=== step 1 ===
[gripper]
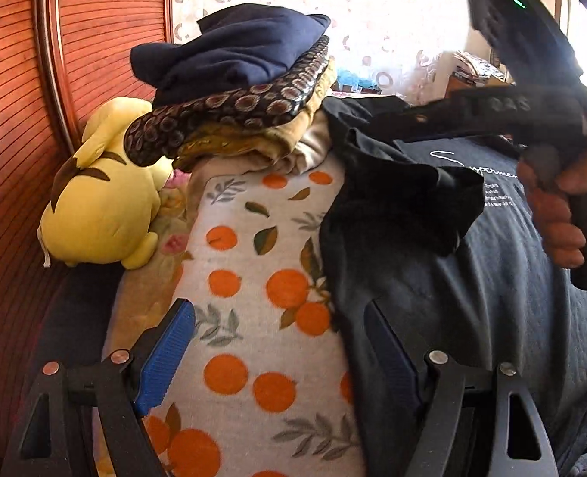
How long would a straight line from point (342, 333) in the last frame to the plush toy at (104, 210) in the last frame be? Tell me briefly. Estimated: 36.5 cm.
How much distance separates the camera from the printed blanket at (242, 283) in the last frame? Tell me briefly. 14.3 cm, roughly.
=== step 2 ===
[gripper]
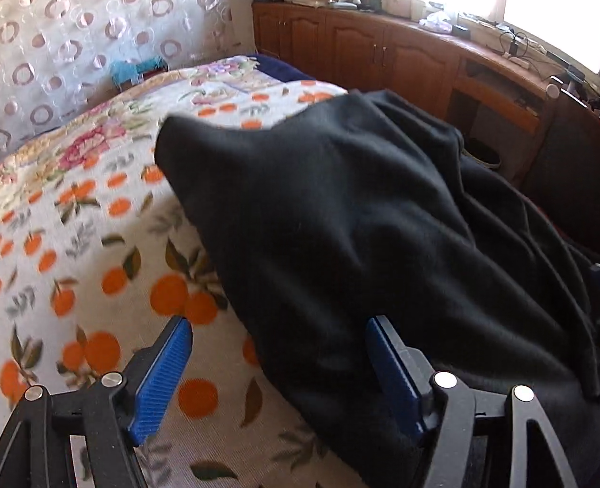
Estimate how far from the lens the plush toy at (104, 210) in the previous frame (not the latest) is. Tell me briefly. Around 31.5 cm.
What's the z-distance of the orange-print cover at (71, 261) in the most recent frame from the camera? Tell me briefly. Its depth is about 15.7 cm.
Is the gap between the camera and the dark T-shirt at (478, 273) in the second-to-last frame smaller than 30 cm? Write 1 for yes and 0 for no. 1
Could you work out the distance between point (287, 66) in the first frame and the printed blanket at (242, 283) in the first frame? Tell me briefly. 18.5 cm or so.
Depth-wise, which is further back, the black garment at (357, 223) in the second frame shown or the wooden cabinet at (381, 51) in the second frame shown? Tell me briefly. My answer is the wooden cabinet.
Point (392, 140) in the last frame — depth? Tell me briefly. 16.6 cm.
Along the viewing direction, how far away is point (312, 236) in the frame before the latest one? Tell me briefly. Approximately 17.3 cm.
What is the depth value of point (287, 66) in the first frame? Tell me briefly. Depth: 19.8 cm.
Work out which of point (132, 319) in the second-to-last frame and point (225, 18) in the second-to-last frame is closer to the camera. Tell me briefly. I'd say point (225, 18) in the second-to-last frame.
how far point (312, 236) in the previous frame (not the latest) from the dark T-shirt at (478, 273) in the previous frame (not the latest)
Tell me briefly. About 12.3 cm apart.
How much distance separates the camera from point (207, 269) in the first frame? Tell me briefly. That's 14.5 cm.
